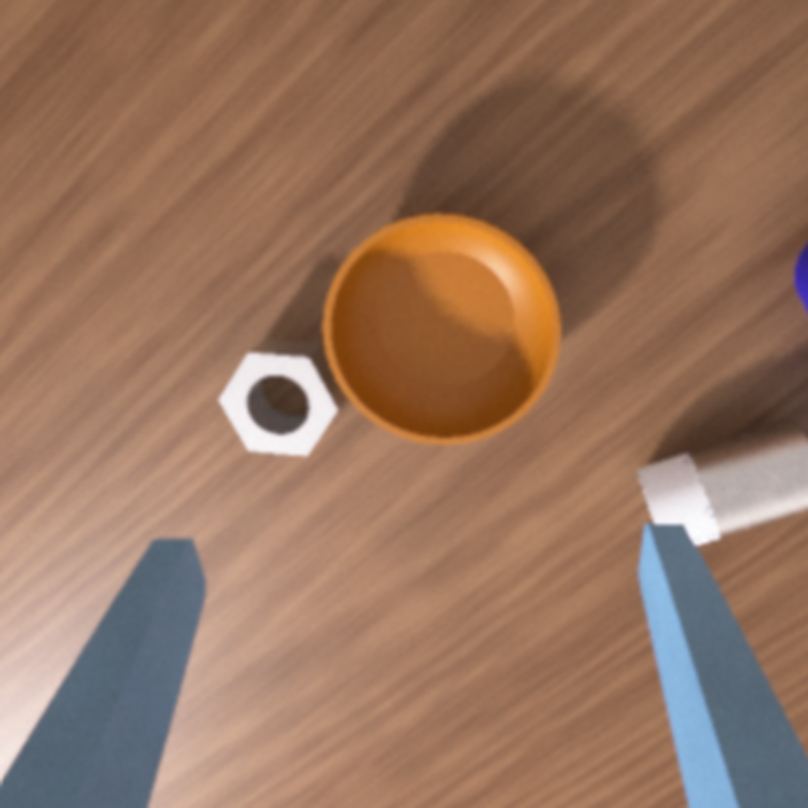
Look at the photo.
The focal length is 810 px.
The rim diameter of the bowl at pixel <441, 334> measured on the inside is 7.8 centimeters.
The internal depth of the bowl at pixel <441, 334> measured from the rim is 2.1 centimeters.
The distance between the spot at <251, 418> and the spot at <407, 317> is 7.0 centimeters.
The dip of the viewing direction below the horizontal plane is 69°.
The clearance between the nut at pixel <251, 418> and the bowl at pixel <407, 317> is 0.7 centimeters.
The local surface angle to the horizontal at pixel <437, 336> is 0°.
